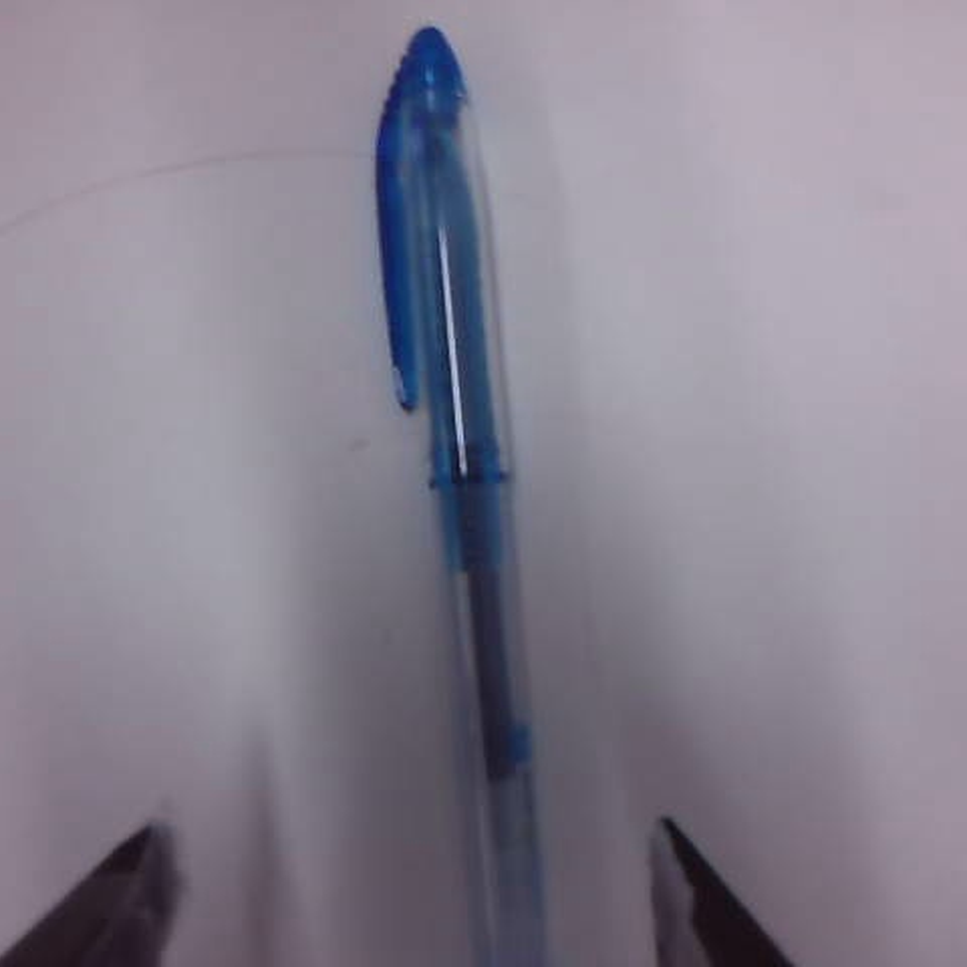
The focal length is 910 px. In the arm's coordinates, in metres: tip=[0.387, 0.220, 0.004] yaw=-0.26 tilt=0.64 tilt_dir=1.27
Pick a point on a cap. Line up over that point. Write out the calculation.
Cap: pixel (438, 264)
Going straight down, the gripper lands at: (418, 741)
Offset right in the picture ≈ 0.001 m
Offset up in the picture ≈ 0.074 m
Picture right, in the arm's axes = (cos(yaw), sin(yaw)) = (cos(-0.26), sin(-0.26)) = (0.966, -0.257)
Picture up, in the arm's axes = (-sin(yaw), cos(yaw)) = (0.257, 0.966)
Move = offset right × picture right + offset up × picture up = 0.001 × (0.966, -0.257) + 0.074 × (0.257, 0.966) = (0.020, 0.071) m
Target = tip + move = (0.387, 0.220) + (0.020, 0.071) = (0.407, 0.291) m
Distance to move = √(0.020² + 0.071²) = 0.074 m
Lined up already (within 0.02 m)? 0.074 ≥ 0.02, so no
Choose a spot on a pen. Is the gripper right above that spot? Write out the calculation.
Pen: pixel (478, 607)
Going straight down, the gripper lands at: (418, 741)
Offset right in the picture ≈ 0.009 m
Offset up in the picture ≈ 0.022 m
Picture right, in the arm's axes = (cos(yaw), sin(yaw)) = (cos(-0.26), sin(-0.26)) = (0.966, -0.257)
Picture up, in the arm's axes = (-sin(yaw), cos(yaw)) = (0.257, 0.966)
Move = offset right × picture right + offset up × picture up = 0.009 × (0.966, -0.257) + 0.022 × (0.257, 0.966) = (0.014, 0.019) m
Target = tip + move = (0.387, 0.220) + (0.014, 0.019) = (0.401, 0.239) m
Distance to move = √(0.014² + 0.019²) = 0.024 m
Lined up (within 0.02 m)? 0.024 ≥ 0.02, so no
